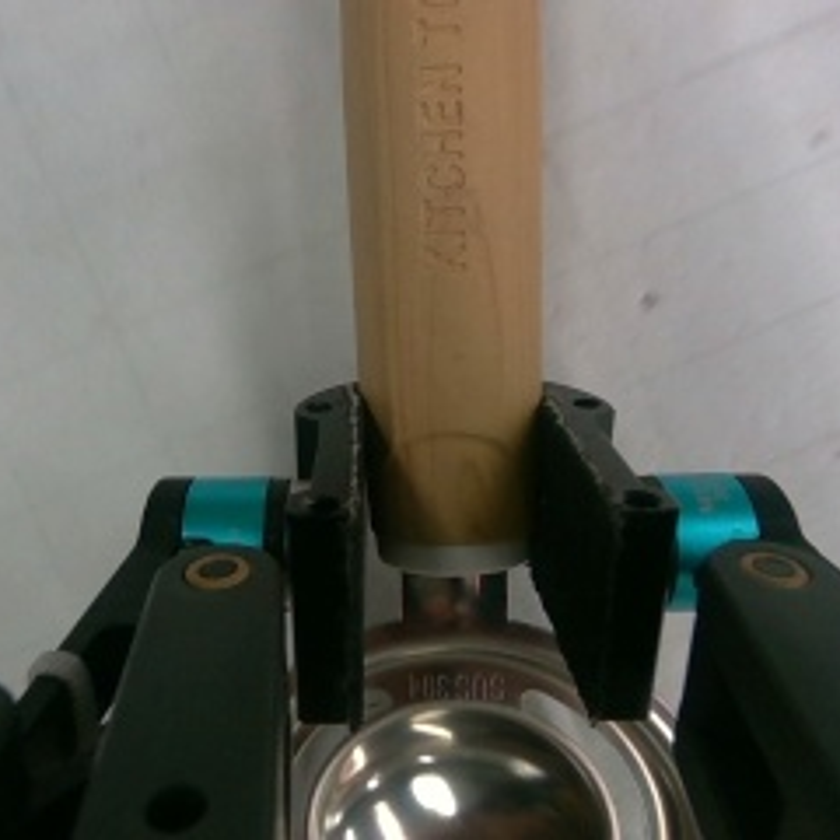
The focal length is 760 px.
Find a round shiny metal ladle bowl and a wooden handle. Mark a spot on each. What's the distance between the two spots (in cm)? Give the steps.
Round shiny metal ladle bowl: pixel (477, 761), depth: about 8.9 cm
Wooden handle: pixel (442, 61), depth: about 7.8 cm
Difference in the image plane: about 7.7 cm
Depth difference = 8.9 - 7.8 = 1.1 cm
Total distance = sqrt(difference in the image plane^2 + depth difference^2) = sqrt(7.7^2 + 1.1^2) = 7.8 cm
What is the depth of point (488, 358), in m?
0.080
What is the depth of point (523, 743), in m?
0.089
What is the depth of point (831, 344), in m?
0.116
